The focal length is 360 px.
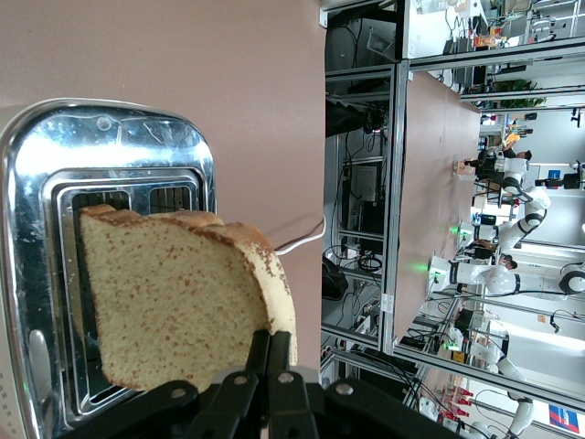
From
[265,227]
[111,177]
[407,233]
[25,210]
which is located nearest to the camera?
[25,210]

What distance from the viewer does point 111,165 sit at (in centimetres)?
22.3

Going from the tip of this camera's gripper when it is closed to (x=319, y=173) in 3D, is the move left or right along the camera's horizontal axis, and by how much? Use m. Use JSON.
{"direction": "right", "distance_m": 0.068}

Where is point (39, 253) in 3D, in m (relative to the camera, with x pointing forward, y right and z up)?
(0.197, -0.143, -0.018)

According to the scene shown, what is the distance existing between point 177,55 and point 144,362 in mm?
407

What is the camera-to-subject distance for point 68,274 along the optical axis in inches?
8.26

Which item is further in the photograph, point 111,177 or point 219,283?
point 111,177

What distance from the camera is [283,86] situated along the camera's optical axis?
0.666m

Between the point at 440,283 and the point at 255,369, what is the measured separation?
204.5 centimetres

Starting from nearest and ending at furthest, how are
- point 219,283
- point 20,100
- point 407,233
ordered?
point 219,283, point 20,100, point 407,233

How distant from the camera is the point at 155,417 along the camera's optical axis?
0.098 meters

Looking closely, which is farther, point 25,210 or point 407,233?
point 407,233

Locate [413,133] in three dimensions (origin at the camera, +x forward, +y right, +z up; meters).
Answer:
(1.433, 0.484, 0.353)

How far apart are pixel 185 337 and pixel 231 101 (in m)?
0.453

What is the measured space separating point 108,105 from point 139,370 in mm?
163

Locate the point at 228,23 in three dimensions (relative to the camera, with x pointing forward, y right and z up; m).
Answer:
(0.532, -0.101, 0.300)

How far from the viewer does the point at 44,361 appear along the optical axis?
0.677ft

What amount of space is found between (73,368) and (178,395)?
157 millimetres

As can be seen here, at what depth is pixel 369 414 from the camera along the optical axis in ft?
0.317

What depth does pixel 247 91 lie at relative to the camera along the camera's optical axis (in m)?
0.585

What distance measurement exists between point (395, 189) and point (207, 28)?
3.379ft

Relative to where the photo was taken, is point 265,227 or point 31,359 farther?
point 265,227

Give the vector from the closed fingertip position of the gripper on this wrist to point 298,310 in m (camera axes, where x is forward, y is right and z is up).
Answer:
(0.631, 0.020, -0.141)

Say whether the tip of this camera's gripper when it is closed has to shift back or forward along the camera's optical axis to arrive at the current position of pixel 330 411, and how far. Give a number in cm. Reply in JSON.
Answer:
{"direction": "back", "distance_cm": 5.7}

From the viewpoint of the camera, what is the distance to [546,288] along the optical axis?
1740mm

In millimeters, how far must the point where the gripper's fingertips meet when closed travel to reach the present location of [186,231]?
68

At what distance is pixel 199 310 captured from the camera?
173 millimetres
